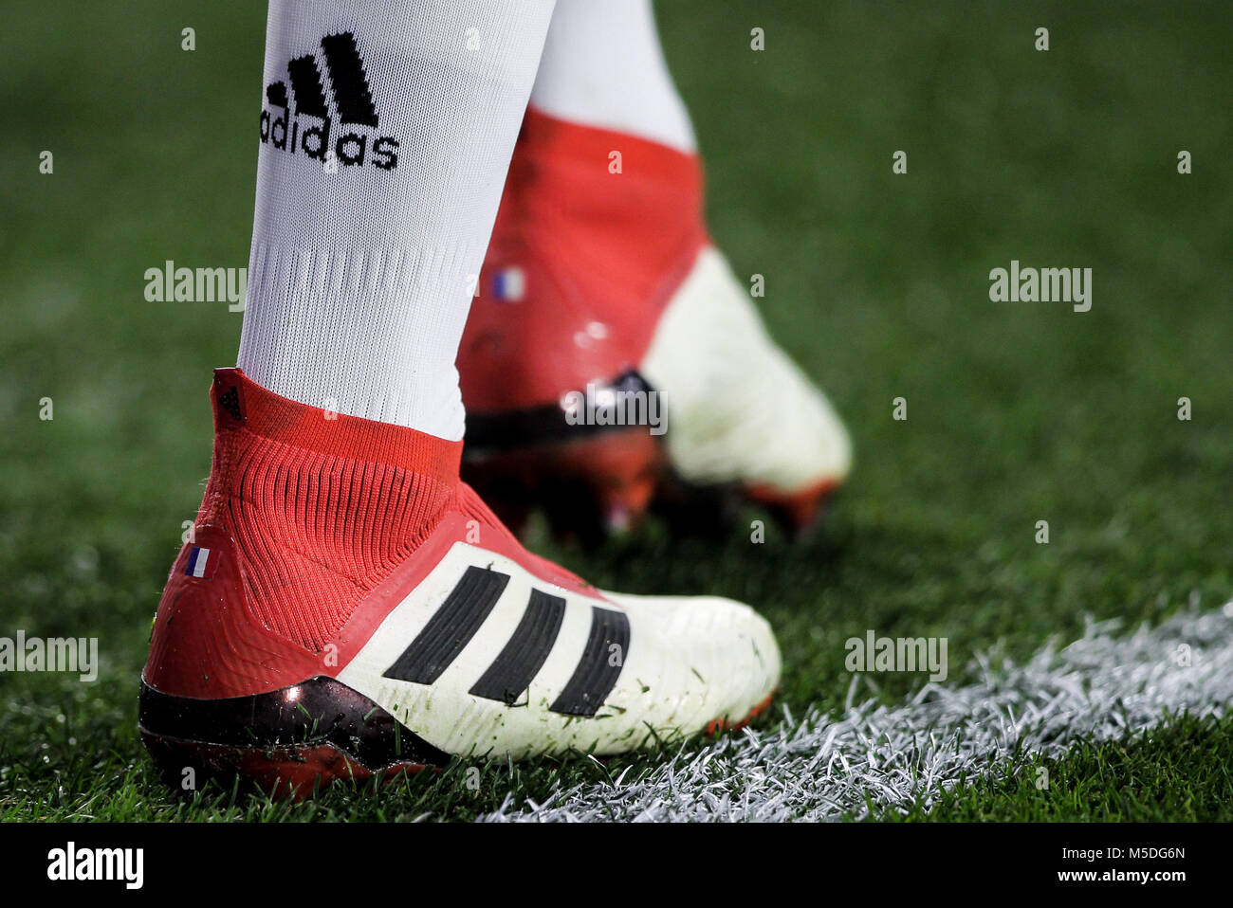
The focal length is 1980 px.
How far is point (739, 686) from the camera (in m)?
1.00
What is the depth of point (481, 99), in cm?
88.9
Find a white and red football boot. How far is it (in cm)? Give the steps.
Location: (406, 620)
Opposite edges: (169, 575), (771, 689)
Size in the image = √((771 - 169)² + (689 - 575)²) = 613 px
Real size ≈ 28.0 cm
Distance from the camera = focal length × real size / size in the image = 1980 × 28.0 / 613 = 90.4 cm
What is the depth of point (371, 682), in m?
0.89
